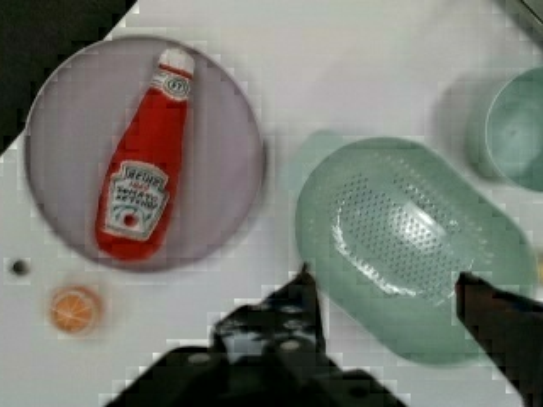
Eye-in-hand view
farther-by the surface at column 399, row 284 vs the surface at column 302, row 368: 44.9 cm
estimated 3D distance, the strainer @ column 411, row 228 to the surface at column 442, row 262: 4.7 cm
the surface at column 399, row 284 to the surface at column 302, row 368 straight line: 47.0 cm
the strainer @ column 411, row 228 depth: 54.6 cm
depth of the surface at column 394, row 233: 54.7 cm
